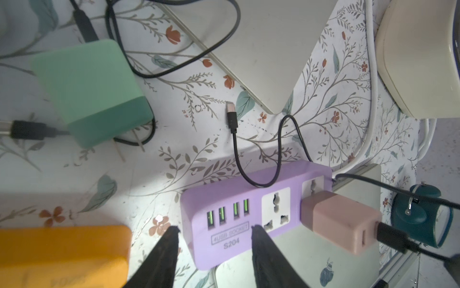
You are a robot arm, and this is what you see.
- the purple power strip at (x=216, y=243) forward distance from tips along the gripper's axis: 1.0 cm
